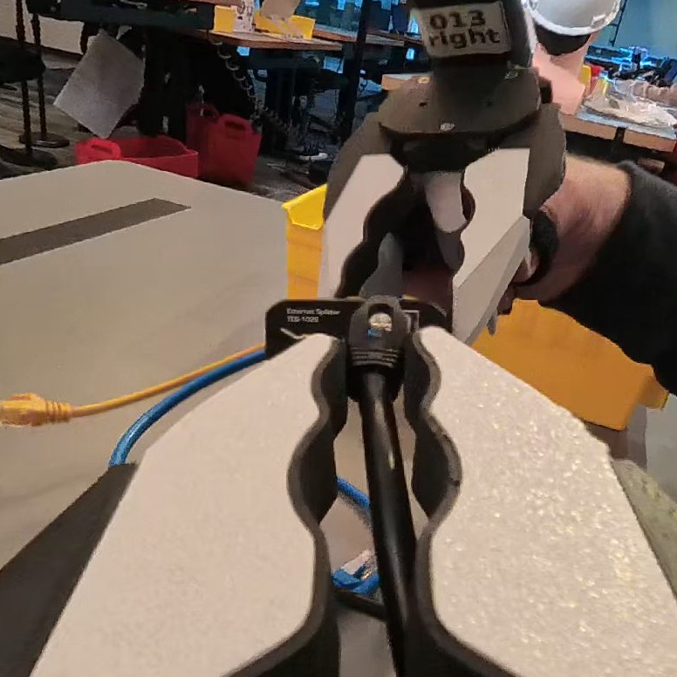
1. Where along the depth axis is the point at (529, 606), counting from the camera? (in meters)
0.070 m.
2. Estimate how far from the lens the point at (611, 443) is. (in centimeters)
47.7 cm.
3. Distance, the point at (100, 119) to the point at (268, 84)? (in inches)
45.0 in.
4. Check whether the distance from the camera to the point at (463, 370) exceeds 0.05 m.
Yes.
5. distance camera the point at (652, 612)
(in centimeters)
6.9 cm.
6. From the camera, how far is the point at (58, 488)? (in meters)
0.358 m.
